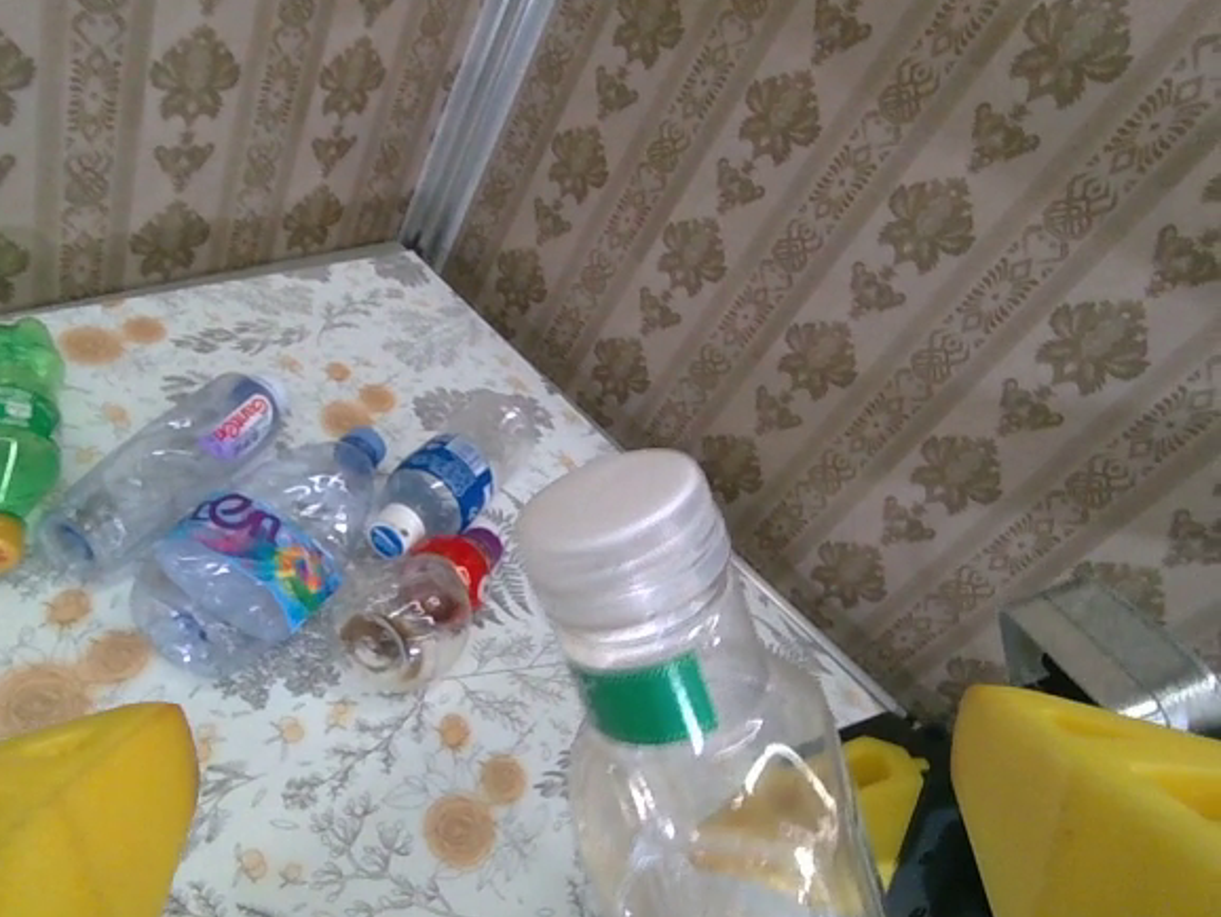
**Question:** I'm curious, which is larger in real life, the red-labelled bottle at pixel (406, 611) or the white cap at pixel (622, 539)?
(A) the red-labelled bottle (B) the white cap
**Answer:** (A)

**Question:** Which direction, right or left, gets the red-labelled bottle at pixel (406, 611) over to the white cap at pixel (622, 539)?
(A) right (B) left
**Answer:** (A)

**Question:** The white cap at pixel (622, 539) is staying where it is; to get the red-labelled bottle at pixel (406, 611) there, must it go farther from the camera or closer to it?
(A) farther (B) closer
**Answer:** (B)

